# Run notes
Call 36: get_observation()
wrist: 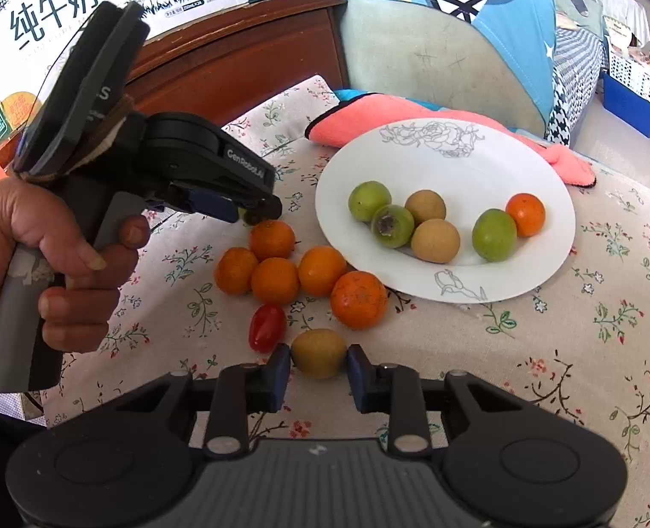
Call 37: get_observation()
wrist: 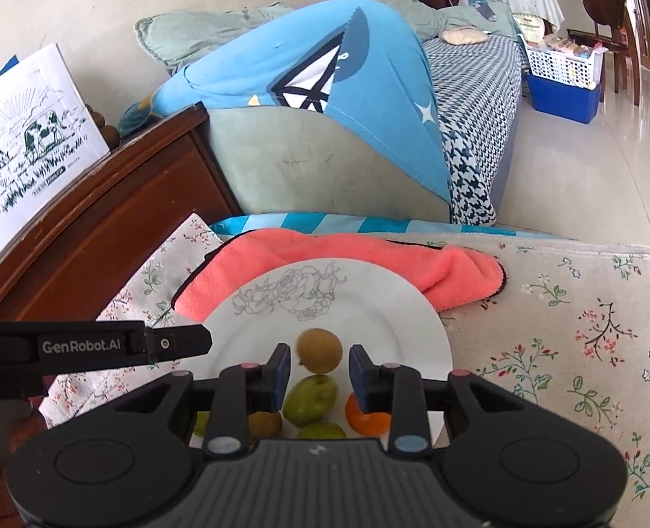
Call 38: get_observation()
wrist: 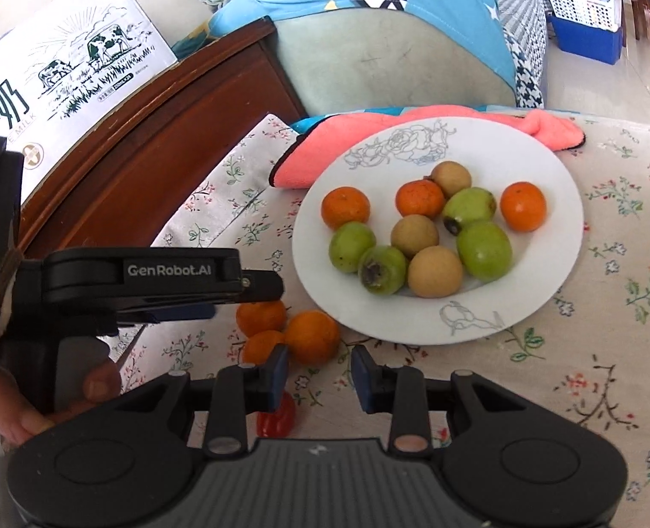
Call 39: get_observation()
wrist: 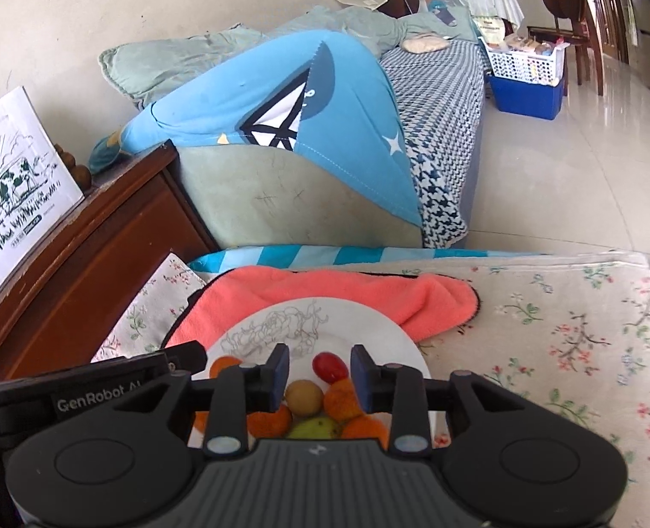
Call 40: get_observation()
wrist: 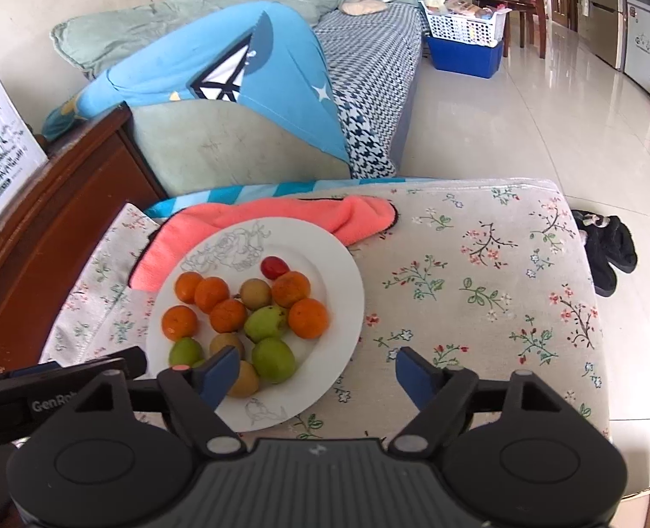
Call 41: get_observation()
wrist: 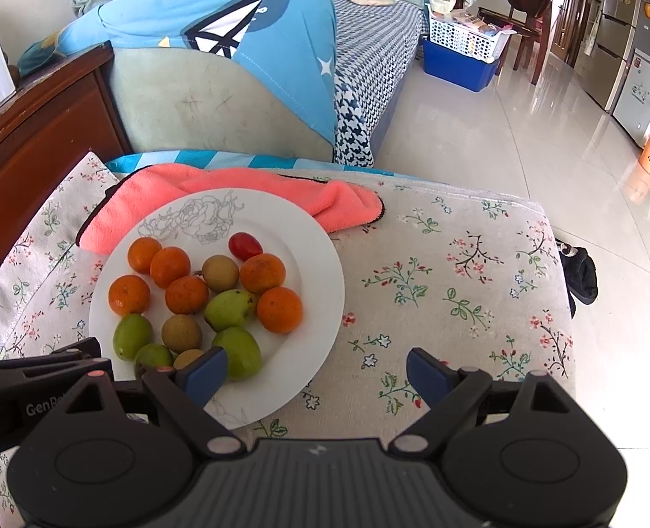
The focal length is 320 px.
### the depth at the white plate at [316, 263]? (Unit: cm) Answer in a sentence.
Relative to the camera, the white plate at [316, 263] sits at a depth of 23.6cm.

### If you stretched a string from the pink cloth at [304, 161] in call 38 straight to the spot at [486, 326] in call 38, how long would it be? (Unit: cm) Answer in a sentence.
Between the pink cloth at [304, 161] in call 38 and the spot at [486, 326] in call 38, the distance is 21.8cm.

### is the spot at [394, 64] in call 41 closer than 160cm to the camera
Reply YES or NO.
YES

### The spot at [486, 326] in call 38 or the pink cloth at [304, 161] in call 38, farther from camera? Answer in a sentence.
Between the spot at [486, 326] in call 38 and the pink cloth at [304, 161] in call 38, the object deeper in the scene is the pink cloth at [304, 161] in call 38.

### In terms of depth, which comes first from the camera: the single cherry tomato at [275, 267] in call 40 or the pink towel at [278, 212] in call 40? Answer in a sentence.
Of the single cherry tomato at [275, 267] in call 40 and the pink towel at [278, 212] in call 40, the one in front from the camera's view is the single cherry tomato.

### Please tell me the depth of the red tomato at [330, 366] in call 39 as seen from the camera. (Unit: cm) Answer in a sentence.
The red tomato at [330, 366] in call 39 sits 21.5cm from the camera.

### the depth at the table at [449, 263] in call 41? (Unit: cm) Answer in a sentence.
The distance from the camera to the table at [449, 263] in call 41 is 26.0cm.

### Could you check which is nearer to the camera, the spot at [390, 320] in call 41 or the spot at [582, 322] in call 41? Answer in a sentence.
Comparing the spot at [390, 320] in call 41 and the spot at [582, 322] in call 41, the smaller distance from the camera belongs to the spot at [390, 320] in call 41.

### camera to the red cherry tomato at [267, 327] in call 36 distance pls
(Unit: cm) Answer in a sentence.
The range from the camera to the red cherry tomato at [267, 327] in call 36 is 17.7cm.

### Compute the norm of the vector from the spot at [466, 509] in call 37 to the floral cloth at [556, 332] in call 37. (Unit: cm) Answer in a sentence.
The spot at [466, 509] in call 37 and the floral cloth at [556, 332] in call 37 are 19.8cm apart.

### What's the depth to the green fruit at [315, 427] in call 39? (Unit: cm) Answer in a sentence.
The camera is separated from the green fruit at [315, 427] in call 39 by 17.9cm.

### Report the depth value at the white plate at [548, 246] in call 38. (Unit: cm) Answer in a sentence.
The white plate at [548, 246] in call 38 has a depth from the camera of 14.7cm.

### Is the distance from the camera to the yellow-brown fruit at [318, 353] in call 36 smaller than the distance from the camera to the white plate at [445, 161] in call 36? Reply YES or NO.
YES

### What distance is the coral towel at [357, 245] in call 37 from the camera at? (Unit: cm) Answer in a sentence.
The z-distance from the camera to the coral towel at [357, 245] in call 37 is 27.2cm.

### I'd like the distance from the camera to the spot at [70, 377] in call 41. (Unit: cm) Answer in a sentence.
Measured from the camera, the spot at [70, 377] in call 41 is 8.9cm away.

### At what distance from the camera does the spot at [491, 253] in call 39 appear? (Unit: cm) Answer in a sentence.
The distance from the camera to the spot at [491, 253] in call 39 comes out to 28.6cm.

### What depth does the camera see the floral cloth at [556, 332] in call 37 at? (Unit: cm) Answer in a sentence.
The depth of the floral cloth at [556, 332] in call 37 is 17.6cm.

